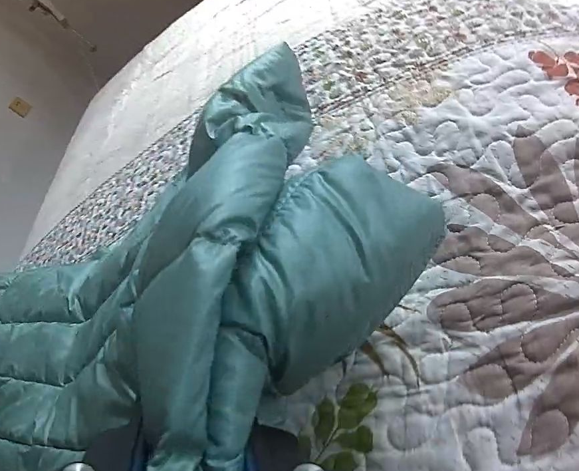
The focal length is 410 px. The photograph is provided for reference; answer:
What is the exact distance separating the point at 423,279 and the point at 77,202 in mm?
650

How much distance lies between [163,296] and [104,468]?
4.8 cm

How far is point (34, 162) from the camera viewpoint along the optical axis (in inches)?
57.07

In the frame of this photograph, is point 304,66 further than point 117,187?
No

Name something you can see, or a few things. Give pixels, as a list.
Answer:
- floral quilt (559, 276)

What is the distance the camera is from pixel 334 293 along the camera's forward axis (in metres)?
0.112

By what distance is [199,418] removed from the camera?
0.087 metres

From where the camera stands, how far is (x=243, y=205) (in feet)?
0.377

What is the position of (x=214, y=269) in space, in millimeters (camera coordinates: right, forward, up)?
(-19, 102, -8)

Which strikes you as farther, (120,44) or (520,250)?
(120,44)

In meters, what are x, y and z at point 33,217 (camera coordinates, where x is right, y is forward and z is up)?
(-0.980, 1.372, 0.099)

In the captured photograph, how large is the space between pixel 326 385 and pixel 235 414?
0.426 feet

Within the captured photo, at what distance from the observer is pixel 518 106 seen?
0.234m

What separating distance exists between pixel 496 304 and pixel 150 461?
171 mm

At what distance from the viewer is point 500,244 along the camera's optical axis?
0.200 m

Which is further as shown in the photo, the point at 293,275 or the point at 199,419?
the point at 293,275

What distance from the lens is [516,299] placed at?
0.178 m

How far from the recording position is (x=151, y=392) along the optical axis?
91mm
